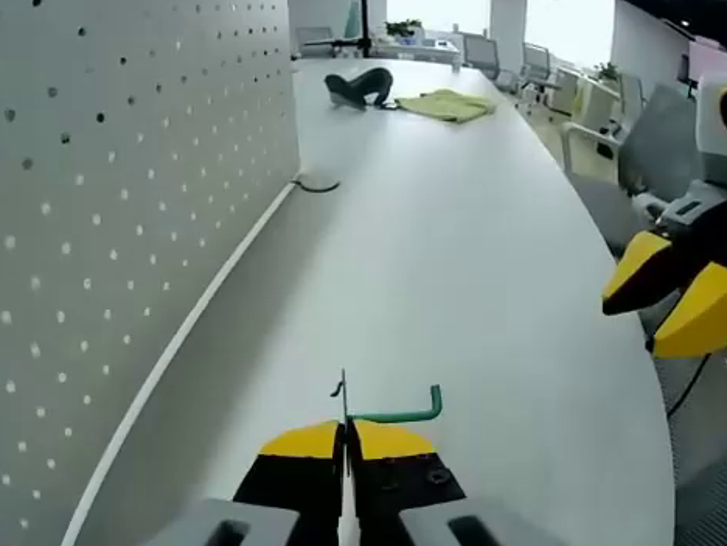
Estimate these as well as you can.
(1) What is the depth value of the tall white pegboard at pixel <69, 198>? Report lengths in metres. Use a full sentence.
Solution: The tall white pegboard at pixel <69, 198> lies at roughly 0.113 metres from the camera.
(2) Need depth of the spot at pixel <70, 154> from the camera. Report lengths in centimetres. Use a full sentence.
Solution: From the viewpoint of this photo, the spot at pixel <70, 154> is 10.7 centimetres away.
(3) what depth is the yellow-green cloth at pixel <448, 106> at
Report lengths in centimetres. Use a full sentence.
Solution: The yellow-green cloth at pixel <448, 106> lies at roughly 70.9 centimetres from the camera.
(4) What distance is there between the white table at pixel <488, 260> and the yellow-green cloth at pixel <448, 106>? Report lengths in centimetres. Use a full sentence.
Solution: Measured in 3D, the distance from the white table at pixel <488, 260> to the yellow-green cloth at pixel <448, 106> is 56.4 centimetres.
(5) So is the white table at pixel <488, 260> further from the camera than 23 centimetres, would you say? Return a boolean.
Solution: true
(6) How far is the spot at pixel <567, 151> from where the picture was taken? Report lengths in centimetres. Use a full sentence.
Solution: The z-distance from the camera to the spot at pixel <567, 151> is 107.6 centimetres.
